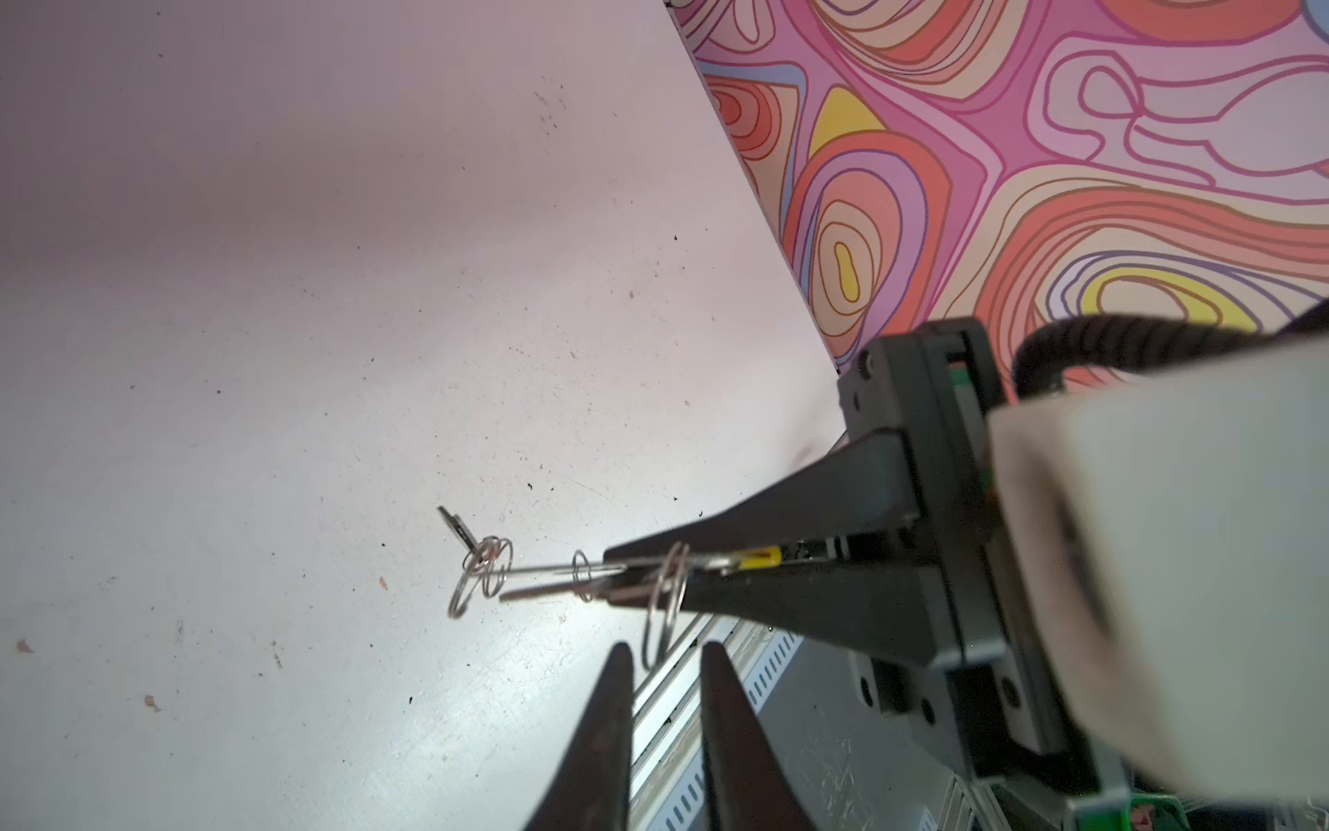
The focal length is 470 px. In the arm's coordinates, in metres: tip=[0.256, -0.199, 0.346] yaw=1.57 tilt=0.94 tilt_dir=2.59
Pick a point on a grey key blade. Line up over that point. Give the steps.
Grey key blade: at (454, 520)
Where the gripper would land: (405, 595)
Offset right in the picture ~ 0.027 m
Offset up in the picture ~ 0.053 m
Picture right, in the arm's axes = (cos(yaw), sin(yaw)) = (cos(1.57), sin(1.57)) = (0.001, 1.000)
Picture up, in the arm's axes = (-sin(yaw), cos(yaw)) = (-1.000, 0.001)
Move = offset right * picture right + offset up * picture up = 0.027 * (0.001, 1.000) + 0.053 * (-1.000, 0.001) = (-0.053, 0.027) m
New position = tip + move = (0.256, -0.199) + (-0.053, 0.027) = (0.203, -0.172) m
Distance to move = sqrt((-0.053)**2 + 0.027**2) = 0.059 m
Lined up before moving (within 0.02 m)? 0.059 >= 0.02, so no
